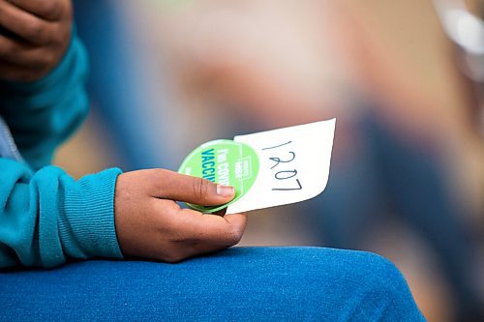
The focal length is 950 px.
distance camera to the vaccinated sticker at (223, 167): 0.749 metres
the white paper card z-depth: 0.727 metres
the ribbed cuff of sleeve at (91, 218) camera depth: 0.699 metres
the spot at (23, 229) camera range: 0.689 metres
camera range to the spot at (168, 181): 0.709 metres
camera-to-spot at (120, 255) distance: 0.711 metres
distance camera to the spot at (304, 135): 0.740 metres
